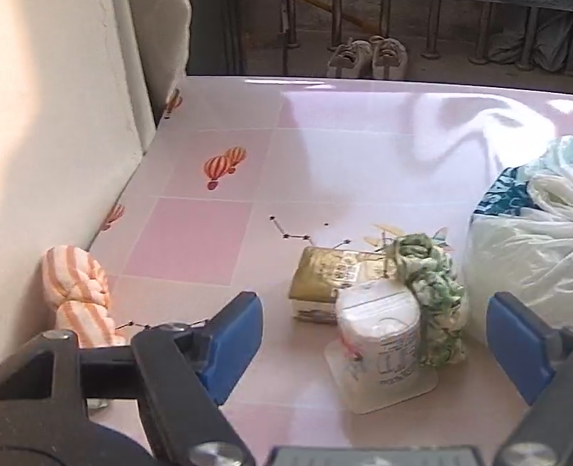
How far is the point at <217, 125> from where the picture was taken?
21.9 inches

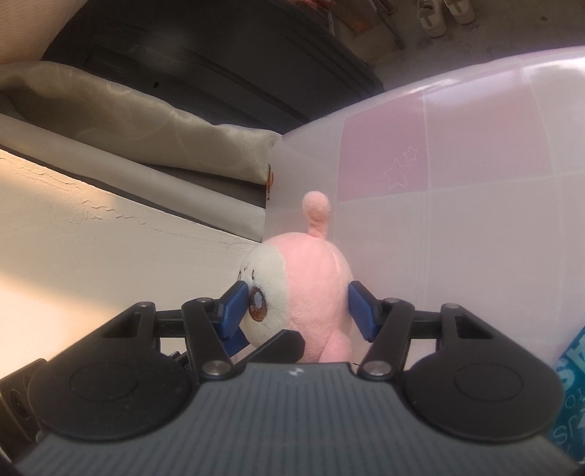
How far is the point at <251, 126> from where the picture was taken?
16.2 inches

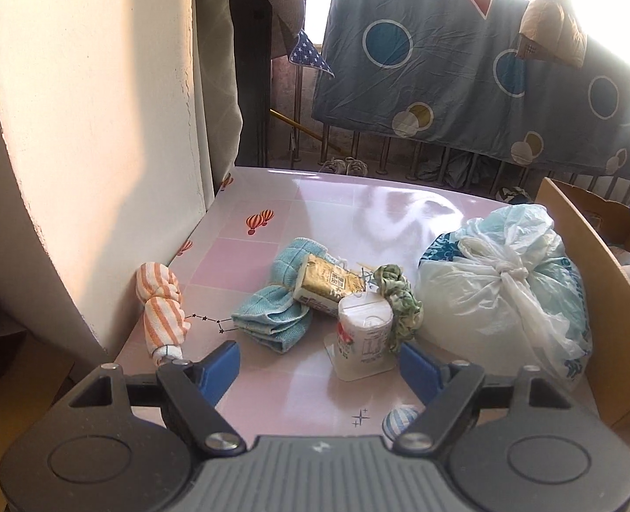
How far is the point at <404, 410> from where the picture was taken?
10.2 inches

